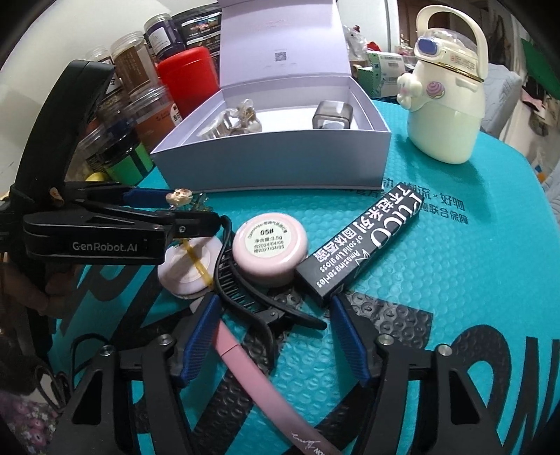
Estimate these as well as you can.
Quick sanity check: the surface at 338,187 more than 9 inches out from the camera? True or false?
false
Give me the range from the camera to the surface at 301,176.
7.0 inches
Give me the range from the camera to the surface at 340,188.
7.1 inches
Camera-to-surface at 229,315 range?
5.1 inches
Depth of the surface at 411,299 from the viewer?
4.5 inches
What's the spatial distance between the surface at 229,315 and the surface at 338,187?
5.4 inches
